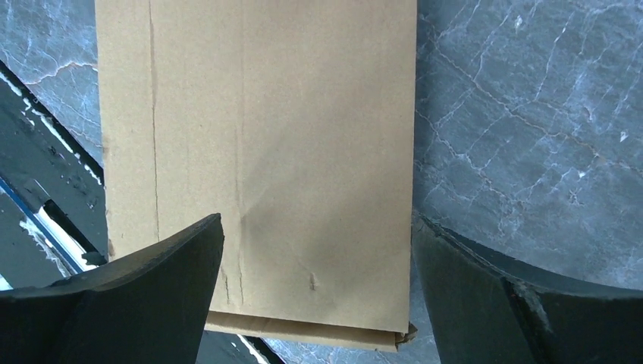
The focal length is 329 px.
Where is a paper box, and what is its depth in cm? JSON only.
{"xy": [258, 145], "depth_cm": 15.9}
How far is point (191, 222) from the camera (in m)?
0.169
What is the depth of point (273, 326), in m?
0.168
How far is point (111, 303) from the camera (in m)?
0.070
